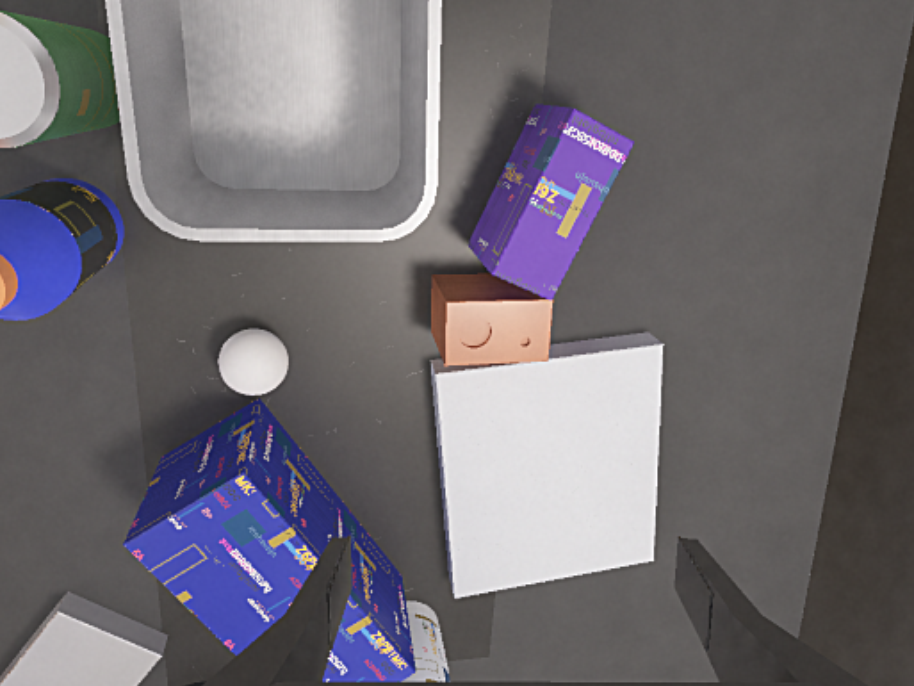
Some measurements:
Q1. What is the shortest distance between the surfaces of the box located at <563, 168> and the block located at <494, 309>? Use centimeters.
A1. 0.4cm

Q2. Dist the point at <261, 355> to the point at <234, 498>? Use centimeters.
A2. 8.8cm

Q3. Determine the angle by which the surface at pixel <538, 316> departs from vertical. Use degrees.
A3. 90 deg

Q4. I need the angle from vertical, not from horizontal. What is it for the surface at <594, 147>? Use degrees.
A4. 90 deg

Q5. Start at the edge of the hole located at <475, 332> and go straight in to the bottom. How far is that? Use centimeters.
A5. 0.4cm

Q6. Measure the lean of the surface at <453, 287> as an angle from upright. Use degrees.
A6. 0 deg

